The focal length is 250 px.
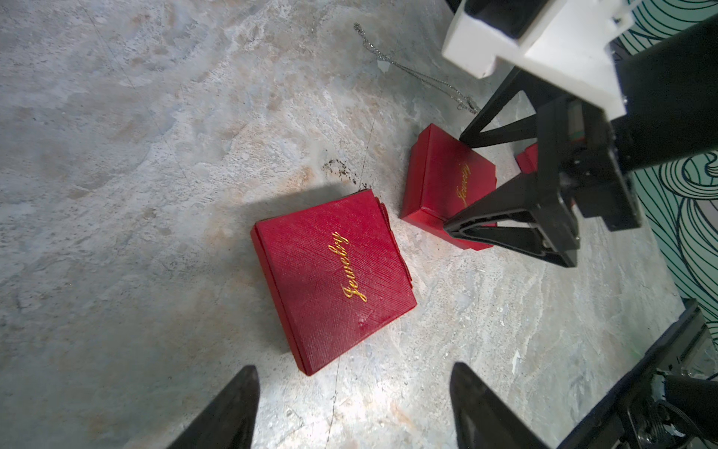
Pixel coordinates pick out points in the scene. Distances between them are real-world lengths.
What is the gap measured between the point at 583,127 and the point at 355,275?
15.0 centimetres

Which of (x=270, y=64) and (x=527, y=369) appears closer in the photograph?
(x=270, y=64)

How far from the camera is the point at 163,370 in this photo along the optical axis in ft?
0.454

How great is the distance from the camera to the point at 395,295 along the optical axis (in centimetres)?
17.0

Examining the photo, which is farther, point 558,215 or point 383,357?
point 383,357

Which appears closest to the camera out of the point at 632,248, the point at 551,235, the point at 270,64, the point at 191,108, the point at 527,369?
the point at 551,235

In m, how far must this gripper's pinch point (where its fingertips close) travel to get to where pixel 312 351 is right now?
0.053

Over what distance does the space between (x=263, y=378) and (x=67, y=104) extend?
193mm

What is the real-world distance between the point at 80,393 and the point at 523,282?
1.186 feet

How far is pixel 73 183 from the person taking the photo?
0.463ft

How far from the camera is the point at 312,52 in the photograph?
23.4 centimetres

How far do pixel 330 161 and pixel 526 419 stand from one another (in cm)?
28.9

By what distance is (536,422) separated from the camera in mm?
241

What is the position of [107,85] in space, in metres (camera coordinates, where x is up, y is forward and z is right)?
(0.085, 0.159, -0.157)

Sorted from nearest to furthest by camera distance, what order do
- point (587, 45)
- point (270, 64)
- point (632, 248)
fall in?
point (587, 45) < point (270, 64) < point (632, 248)

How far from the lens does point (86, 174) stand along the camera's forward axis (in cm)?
14.4

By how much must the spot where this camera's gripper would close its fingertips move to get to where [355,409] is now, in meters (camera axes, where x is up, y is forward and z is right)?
(-0.067, 0.080, 0.001)

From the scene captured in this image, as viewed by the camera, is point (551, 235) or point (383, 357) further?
point (383, 357)

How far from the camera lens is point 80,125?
149 millimetres

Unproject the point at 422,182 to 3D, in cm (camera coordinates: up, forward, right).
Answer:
(3.7, 21.3, 5.7)

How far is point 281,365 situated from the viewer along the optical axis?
16.3cm

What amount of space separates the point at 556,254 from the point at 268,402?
0.206m

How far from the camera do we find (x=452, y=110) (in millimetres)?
303

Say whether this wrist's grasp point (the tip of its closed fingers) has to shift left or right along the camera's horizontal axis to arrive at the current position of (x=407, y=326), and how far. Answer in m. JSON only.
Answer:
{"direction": "right", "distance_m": 0.043}

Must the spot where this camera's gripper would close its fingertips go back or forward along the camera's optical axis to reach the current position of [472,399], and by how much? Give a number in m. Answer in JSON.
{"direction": "back", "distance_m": 0.018}

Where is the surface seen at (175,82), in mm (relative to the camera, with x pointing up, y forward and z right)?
(97, 177, -126)

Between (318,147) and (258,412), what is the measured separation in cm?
18.1
